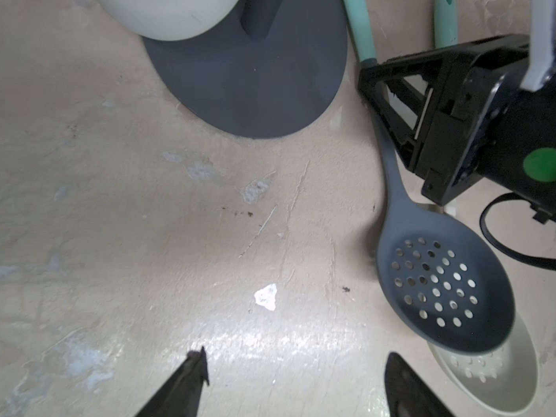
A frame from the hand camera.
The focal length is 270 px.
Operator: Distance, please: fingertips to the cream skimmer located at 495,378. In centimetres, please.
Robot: 20.1
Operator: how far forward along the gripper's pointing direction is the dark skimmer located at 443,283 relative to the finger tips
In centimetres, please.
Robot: 9.5
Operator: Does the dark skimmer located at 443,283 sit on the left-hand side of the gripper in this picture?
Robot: nope
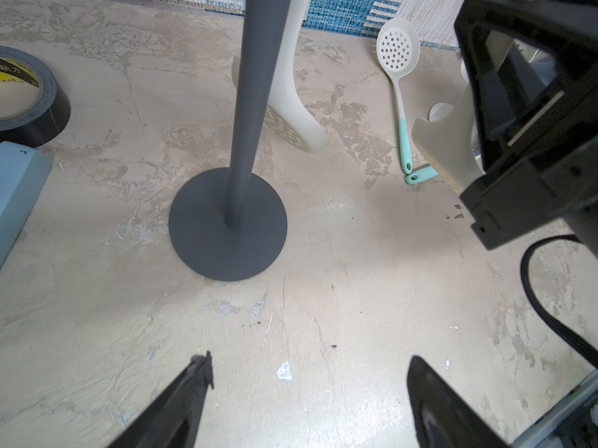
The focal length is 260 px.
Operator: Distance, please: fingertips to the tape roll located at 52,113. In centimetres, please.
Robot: 35.4
